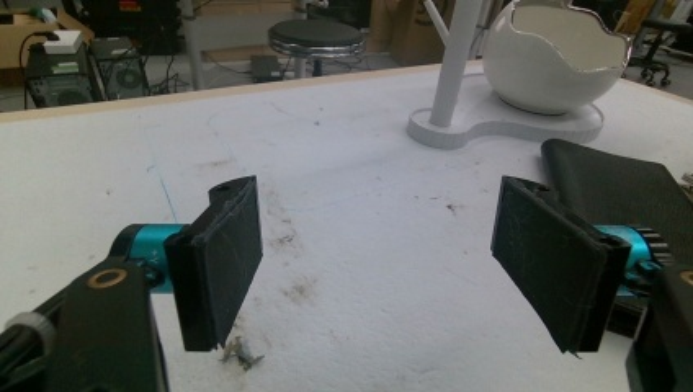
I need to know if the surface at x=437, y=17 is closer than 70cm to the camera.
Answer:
yes
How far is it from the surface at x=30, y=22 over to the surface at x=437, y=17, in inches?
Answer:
92.2
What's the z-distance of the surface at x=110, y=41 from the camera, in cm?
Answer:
147.8
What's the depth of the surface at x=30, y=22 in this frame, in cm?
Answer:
178.1
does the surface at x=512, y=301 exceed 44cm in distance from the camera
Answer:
no
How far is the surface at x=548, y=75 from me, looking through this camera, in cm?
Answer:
33.3
